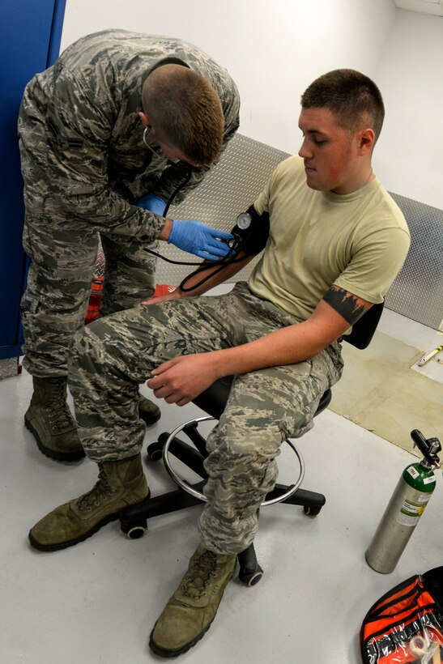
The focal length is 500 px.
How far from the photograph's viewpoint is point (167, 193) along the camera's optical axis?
182 centimetres

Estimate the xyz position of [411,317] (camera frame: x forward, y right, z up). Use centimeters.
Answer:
(464, 175, 14)

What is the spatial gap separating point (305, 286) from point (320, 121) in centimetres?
47

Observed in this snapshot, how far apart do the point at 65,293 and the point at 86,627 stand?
3.36 feet

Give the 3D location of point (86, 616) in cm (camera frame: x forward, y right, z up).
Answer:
(132, -35, -75)

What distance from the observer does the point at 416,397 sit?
3.05 meters

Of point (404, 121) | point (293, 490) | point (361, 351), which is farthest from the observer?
point (404, 121)

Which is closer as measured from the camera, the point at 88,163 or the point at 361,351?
the point at 88,163

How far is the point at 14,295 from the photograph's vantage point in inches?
80.0

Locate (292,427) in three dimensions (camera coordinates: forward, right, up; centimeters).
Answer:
(128, 18, -24)

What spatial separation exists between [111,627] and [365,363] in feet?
7.98

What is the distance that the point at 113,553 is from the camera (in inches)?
59.7

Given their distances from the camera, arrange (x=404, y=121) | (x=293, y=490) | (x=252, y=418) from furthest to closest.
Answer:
(x=404, y=121)
(x=293, y=490)
(x=252, y=418)

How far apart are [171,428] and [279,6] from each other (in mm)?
2829

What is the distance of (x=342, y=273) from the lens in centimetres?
141

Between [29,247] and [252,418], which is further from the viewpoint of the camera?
[29,247]

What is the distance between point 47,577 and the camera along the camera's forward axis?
54.6 inches

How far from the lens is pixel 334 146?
1388 millimetres

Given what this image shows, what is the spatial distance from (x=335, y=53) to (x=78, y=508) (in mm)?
3951

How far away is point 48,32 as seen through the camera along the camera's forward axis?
174 cm

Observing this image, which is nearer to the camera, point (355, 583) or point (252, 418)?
point (252, 418)

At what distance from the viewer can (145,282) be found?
1929 mm

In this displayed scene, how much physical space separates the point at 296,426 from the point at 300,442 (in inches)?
42.2
